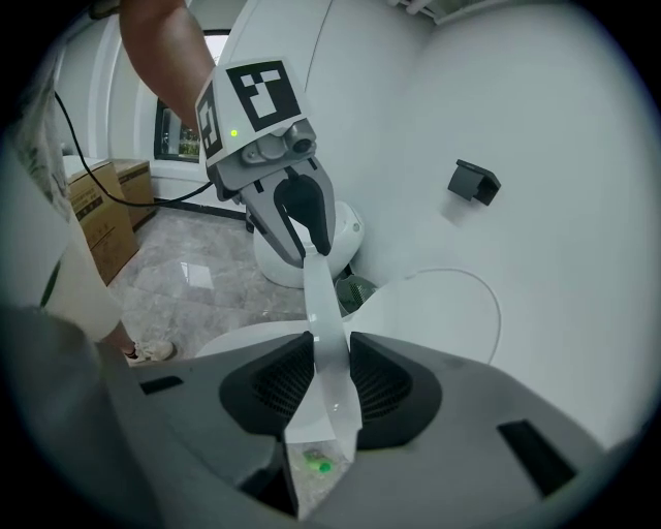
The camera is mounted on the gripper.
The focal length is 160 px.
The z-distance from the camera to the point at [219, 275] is 969 mm.
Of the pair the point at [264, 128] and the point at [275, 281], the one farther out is the point at [275, 281].
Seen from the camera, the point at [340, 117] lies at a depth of 1063 mm.
